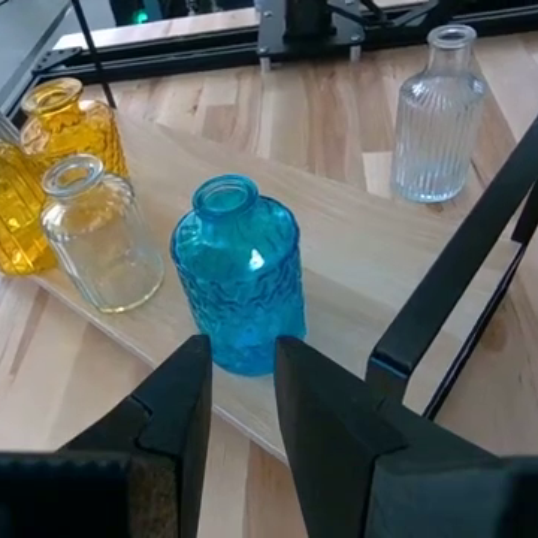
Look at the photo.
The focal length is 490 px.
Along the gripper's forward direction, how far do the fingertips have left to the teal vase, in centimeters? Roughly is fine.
Around 11 cm to go.
